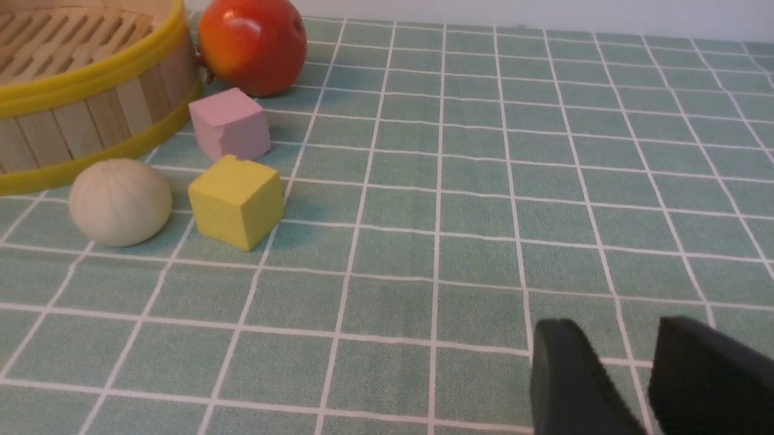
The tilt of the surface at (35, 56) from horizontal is 2 degrees.
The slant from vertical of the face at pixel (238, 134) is 1 degree.
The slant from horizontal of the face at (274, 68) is 80 degrees.
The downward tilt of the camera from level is 43 degrees.
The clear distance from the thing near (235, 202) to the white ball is 1.5 centimetres.
